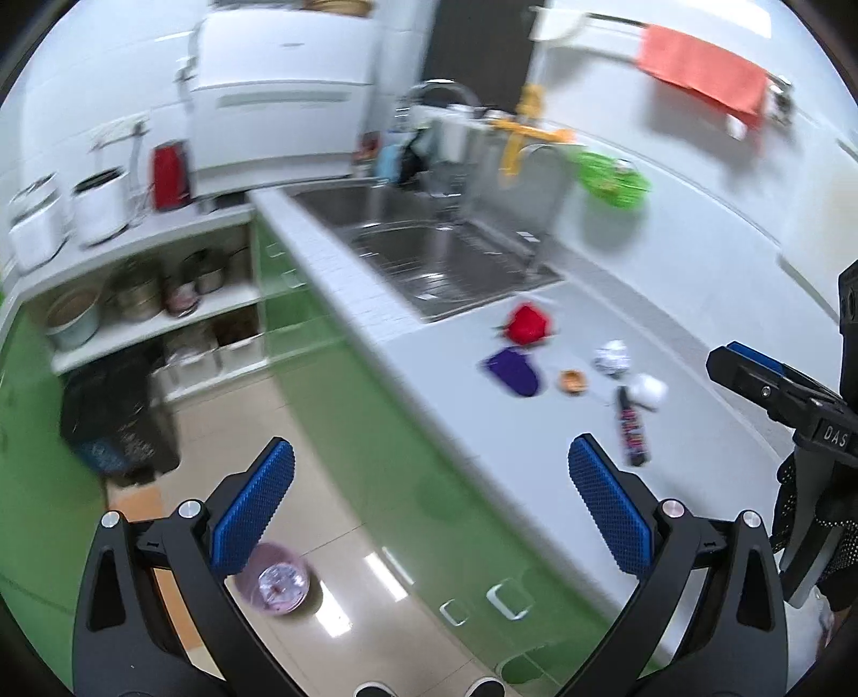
Measured in 3D, the distance from the grey counter @ x=482, y=429 to the white paper wad @ x=649, y=391 is 0.268 m.
Measured in 3D, the distance from the purple trash bin @ x=279, y=581 to the dark printed wrapper @ x=632, y=429 is 0.975 m.
Measured in 3D, the distance from the purple wrapper @ x=513, y=370 to the steel sink @ x=429, y=251 is 0.502 m.
Comparing how far the purple wrapper @ x=513, y=370 and the steel sink @ x=429, y=251 are from the camera, the nearer is the purple wrapper.
